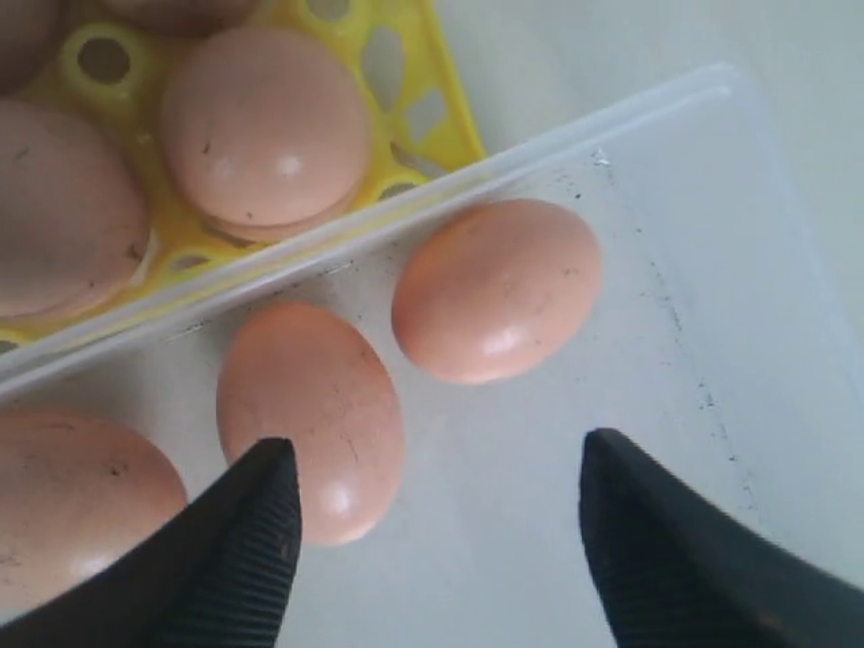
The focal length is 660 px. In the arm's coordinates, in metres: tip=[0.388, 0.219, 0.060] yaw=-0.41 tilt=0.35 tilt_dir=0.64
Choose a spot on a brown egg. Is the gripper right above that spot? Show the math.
Brown egg: pixel (304, 381)
Spot straight below the gripper: (404, 430)
Gap right in the picture ≈ -0.023 m
Gap up in the picture ≈ 0.013 m
Picture right, in the arm's axes = (cos(yaw), sin(yaw)) = (cos(-0.41), sin(-0.41)) = (0.917, -0.399)
Picture up, in the arm's axes = (-sin(yaw), cos(yaw)) = (0.399, 0.917)
Move = gap right × picture right + gap up × picture up = -0.023 × (0.917, -0.399) + 0.013 × (0.399, 0.917) = (-0.016, 0.021) m
Target = tip + move = (0.388, 0.219) + (-0.016, 0.021) = (0.372, 0.240) m
Length of the move = √((-0.016)² + 0.021²) = 0.026 m
Lined up (within 0.02 m)? 0.026 ≥ 0.02, so no
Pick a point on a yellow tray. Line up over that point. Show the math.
Yellow tray: pixel (392, 43)
Spot straight below the gripper: (404, 430)
Gap right in the picture ≈ -0.001 m
Gap up in the picture ≈ 0.095 m
Picture right, in the arm's axes = (cos(yaw), sin(yaw)) = (cos(-0.41), sin(-0.41)) = (0.917, -0.399)
Picture up, in the arm's axes = (-sin(yaw), cos(yaw)) = (0.399, 0.917)
Move = gap right × picture right + gap up × picture up = -0.001 × (0.917, -0.399) + 0.095 × (0.399, 0.917) = (0.037, 0.088) m
Target = tip + move = (0.388, 0.219) + (0.037, 0.088) = (0.425, 0.307) m
Length of the move = √(0.037² + 0.088²) = 0.095 m
Lined up already (within 0.02 m)? 0.095 ≥ 0.02, so no
